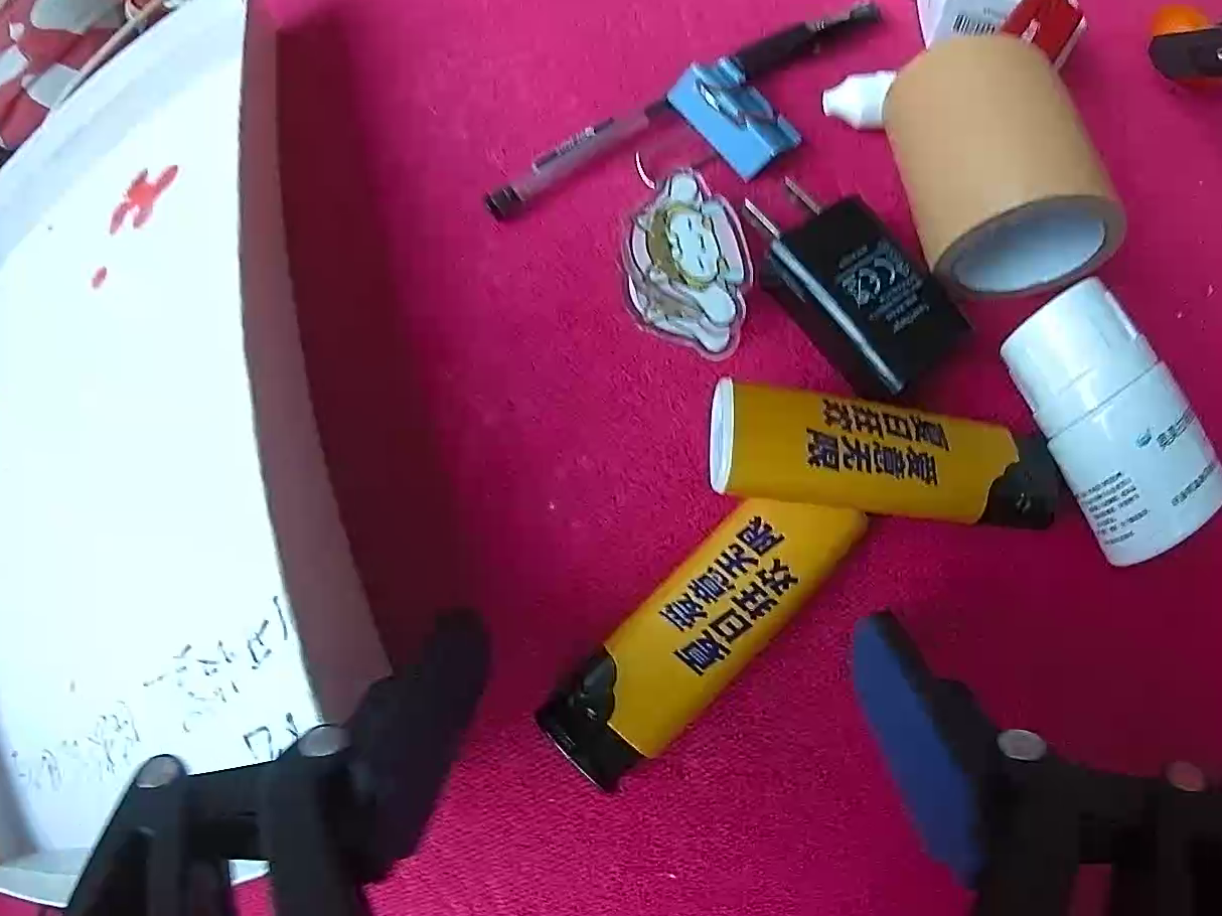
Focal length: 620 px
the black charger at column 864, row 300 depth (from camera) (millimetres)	121
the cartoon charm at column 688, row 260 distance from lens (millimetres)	131
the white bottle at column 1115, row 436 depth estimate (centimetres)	10.1
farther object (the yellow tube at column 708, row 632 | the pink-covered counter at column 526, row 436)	pink-covered counter
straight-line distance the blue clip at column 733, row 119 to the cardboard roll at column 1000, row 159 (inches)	2.7
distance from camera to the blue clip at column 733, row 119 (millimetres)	138
